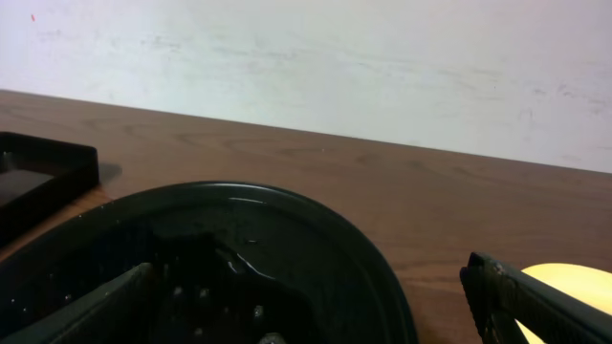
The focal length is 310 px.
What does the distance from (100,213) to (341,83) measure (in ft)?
1.42

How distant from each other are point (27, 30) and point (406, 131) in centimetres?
80.5

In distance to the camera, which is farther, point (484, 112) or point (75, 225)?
point (484, 112)

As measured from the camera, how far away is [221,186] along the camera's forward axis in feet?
1.32

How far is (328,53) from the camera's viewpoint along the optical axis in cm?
55.5

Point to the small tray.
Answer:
[53,157]

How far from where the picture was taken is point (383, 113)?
0.59m

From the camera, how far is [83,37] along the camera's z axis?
62.2 centimetres

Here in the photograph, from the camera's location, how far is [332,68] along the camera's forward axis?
0.57 metres

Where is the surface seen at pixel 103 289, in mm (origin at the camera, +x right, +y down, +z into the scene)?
(-49, 29, 75)

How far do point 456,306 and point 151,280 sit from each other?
29.4 cm

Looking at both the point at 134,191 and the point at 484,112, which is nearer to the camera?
the point at 134,191

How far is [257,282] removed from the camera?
0.972ft

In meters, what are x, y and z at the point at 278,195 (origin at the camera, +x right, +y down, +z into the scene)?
(-0.031, 0.031, 0.395)

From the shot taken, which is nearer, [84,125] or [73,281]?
[73,281]

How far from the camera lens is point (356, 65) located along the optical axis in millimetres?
558

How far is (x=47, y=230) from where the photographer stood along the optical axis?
0.34 metres

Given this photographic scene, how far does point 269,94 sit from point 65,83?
0.47 metres
